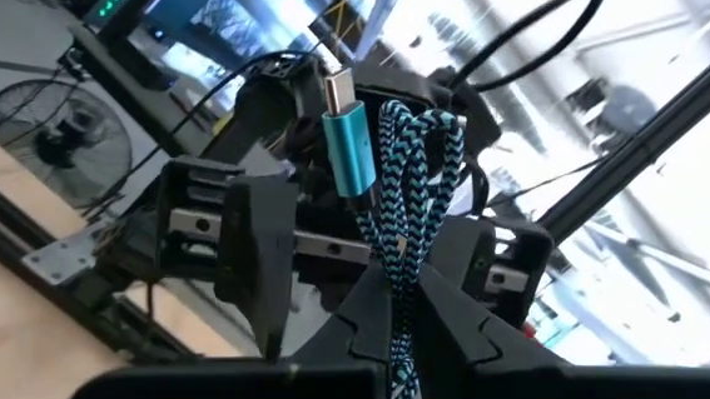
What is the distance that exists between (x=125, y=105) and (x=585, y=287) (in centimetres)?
410.4

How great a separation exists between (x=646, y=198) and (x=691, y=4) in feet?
5.697

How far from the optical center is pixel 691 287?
11.278 ft

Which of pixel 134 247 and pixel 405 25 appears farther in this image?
pixel 405 25

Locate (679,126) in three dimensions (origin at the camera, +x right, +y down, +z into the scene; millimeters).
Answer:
(420, -94, 516)

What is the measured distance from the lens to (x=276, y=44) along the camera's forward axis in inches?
53.24

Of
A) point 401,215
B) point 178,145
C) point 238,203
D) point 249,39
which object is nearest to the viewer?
point 401,215

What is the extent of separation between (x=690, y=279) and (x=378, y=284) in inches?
176.55

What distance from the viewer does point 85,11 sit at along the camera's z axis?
12.191 feet

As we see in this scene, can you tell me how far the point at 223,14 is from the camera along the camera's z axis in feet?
3.398

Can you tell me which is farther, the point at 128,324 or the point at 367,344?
the point at 128,324

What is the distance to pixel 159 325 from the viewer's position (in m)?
0.591

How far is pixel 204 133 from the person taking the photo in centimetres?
102.1

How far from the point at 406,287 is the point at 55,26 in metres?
4.275

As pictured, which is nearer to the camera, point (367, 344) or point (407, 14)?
point (367, 344)

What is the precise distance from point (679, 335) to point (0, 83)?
17.360ft

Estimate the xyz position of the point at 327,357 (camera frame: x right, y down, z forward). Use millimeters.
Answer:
(-4, 24, 60)

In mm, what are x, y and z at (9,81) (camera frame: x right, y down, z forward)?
(-1887, -643, 2219)

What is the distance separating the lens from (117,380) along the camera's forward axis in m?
0.036

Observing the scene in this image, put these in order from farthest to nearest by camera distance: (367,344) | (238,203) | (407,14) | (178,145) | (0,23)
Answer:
(407,14)
(0,23)
(178,145)
(238,203)
(367,344)

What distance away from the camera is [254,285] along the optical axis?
145 mm

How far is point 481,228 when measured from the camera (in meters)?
0.188

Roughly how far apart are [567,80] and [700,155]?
3.758 feet
